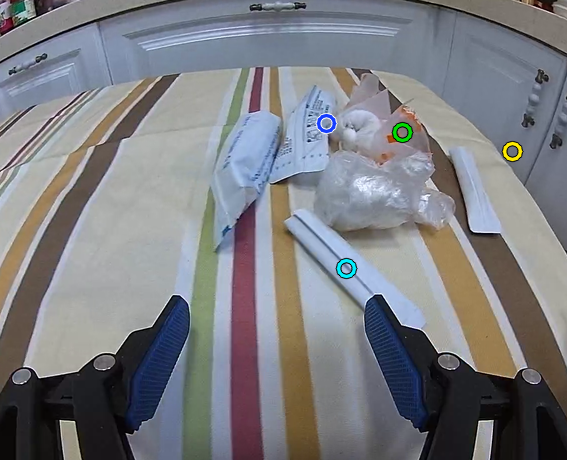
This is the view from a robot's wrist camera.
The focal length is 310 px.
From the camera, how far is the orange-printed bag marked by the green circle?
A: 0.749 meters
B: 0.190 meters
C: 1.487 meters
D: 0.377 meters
B
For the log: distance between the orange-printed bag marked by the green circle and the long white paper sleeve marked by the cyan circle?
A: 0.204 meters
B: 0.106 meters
B
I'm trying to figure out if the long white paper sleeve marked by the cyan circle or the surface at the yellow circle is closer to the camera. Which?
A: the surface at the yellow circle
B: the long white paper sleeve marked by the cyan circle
B
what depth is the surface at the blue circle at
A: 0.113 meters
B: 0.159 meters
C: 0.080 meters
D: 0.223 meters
D
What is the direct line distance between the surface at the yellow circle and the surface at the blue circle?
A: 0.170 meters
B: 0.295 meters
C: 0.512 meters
C
